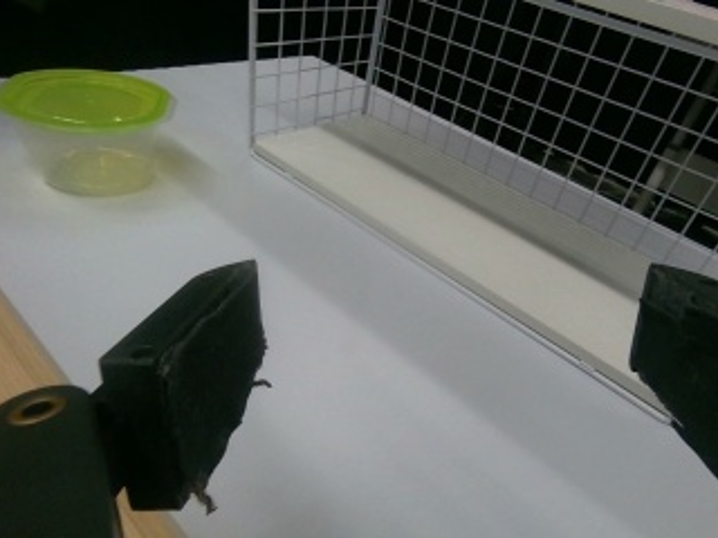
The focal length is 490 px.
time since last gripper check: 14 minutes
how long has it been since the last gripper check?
it's been 14 minutes since the last gripper check.
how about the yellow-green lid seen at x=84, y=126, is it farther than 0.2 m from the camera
Yes
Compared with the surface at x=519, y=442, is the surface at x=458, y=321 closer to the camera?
No
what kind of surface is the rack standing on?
it's standing on a smooth, white tabletop.
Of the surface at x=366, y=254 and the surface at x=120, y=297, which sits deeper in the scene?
surface at x=366, y=254
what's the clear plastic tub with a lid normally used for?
it's normally used for storing food or other small things.
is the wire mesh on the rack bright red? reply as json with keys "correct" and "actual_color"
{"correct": false, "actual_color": "white"}
